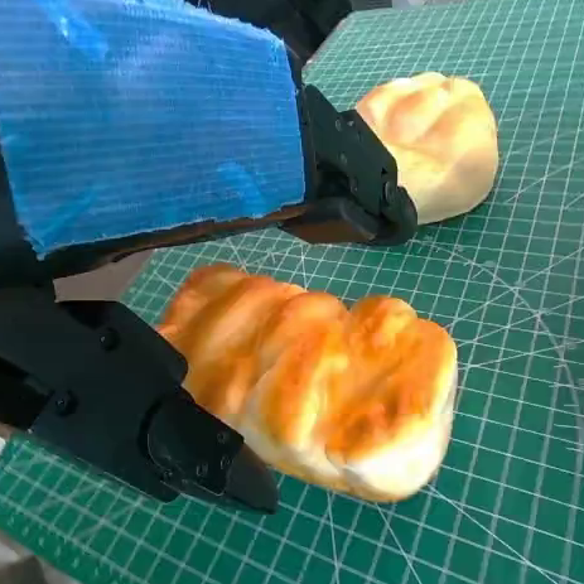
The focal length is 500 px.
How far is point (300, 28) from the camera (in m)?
1.042
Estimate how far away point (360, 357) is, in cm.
14.0
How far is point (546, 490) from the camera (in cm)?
14.1
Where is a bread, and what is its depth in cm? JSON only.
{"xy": [338, 394], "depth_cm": 13.6}
